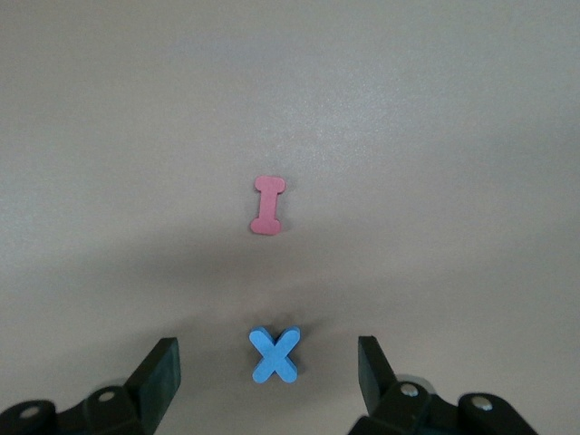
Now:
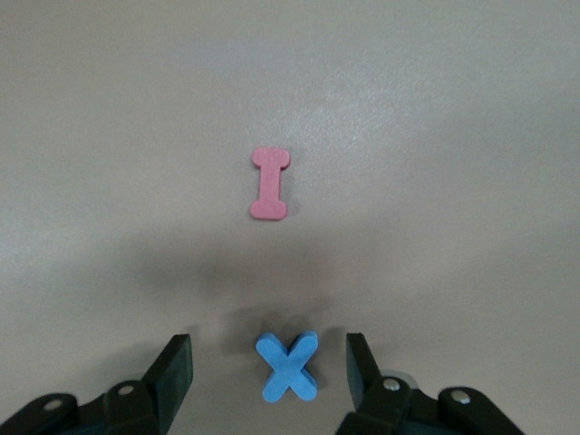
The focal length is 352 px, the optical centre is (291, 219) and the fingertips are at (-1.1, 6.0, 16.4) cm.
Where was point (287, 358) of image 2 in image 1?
[274, 347]
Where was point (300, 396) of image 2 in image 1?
[283, 379]
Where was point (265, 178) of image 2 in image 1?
[264, 201]
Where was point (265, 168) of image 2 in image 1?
[264, 192]
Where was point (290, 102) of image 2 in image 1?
[289, 138]
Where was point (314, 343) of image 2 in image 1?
[297, 336]
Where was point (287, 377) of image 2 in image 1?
[273, 363]
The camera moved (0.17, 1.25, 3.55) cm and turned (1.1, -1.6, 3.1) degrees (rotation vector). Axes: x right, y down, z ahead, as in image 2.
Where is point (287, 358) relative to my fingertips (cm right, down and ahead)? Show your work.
Same point in image 1: (274, 347)
Lens distortion: small
Without the rotation = (274, 347) rotated by (-1.1, 1.6, -3.1) degrees = (291, 355)
Shift in x = 291 - 287 = 4 px, too small to triangulate
Depth ≈ 16.3 cm
Right of the camera = (x - centre x) * depth / focal length = (287 - 291) * 16.3 / 352 = -0.2 cm
Down from the camera = (y - centre y) * depth / focal length = (358 - 219) * 16.3 / 352 = 6.4 cm
Offset = (right, down, depth) - fingertips = (-0.2, 6.4, 16.3) - (-1.1, 6.0, 16.4) = (0.9, 0.4, -0.1) cm
Is that point where the fingertips would close? yes
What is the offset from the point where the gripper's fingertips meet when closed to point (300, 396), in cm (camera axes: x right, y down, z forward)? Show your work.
Same point in image 1: (283, 379)
Lens distortion: small
Without the rotation = (283, 379) rotated by (-1.1, 1.6, -3.1) degrees = (302, 387)
Shift in y = 387 - 396 = -9 px, too small to triangulate
Depth ≈ 16.4 cm
Right of the camera = (x - centre x) * depth / focal length = (300 - 291) * 16.4 / 352 = 0.4 cm
Down from the camera = (y - centre y) * depth / focal length = (396 - 219) * 16.4 / 352 = 8.2 cm
Offset = (right, down, depth) - fingertips = (0.4, 8.2, 16.4) - (-1.1, 6.0, 16.4) = (1.5, 2.2, 0.0) cm
Is that point where the fingertips would close? no
